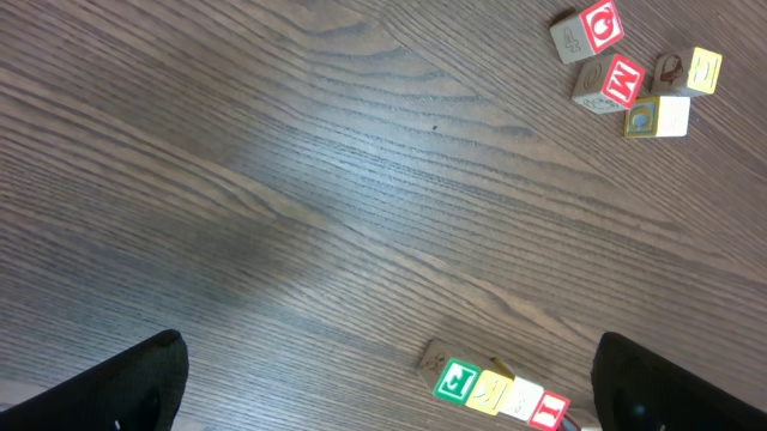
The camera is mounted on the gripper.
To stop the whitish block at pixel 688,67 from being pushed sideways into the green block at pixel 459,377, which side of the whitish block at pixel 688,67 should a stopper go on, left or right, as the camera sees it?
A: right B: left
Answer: B
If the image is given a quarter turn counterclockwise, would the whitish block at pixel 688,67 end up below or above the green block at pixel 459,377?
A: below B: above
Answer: B
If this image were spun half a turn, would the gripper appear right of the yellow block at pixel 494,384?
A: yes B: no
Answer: A
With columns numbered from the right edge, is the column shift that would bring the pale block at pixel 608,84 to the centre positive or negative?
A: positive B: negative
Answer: A
